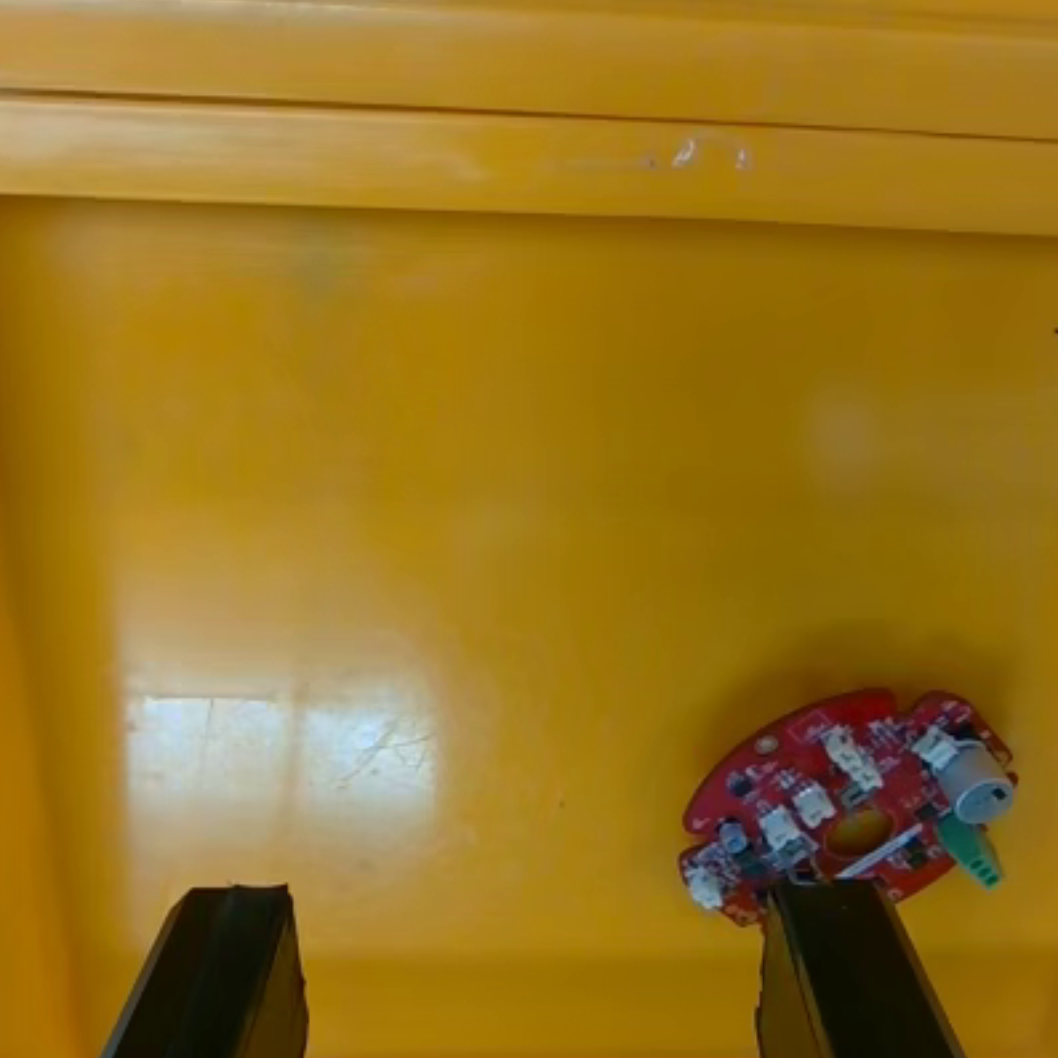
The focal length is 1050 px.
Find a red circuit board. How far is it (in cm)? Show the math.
Pixel: (846, 806)
Edges: (683, 830), (1014, 773)
Apparent size = √((1014 - 683)² + (830 - 773)²) = 336 px
True size ≈ 8.9 cm
Depth = focal length × true size / apparent size = 1050 × 8.9 / 336 = 27.8 cm
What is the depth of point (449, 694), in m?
0.28
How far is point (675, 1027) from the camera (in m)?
0.32
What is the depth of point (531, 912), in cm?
30.3
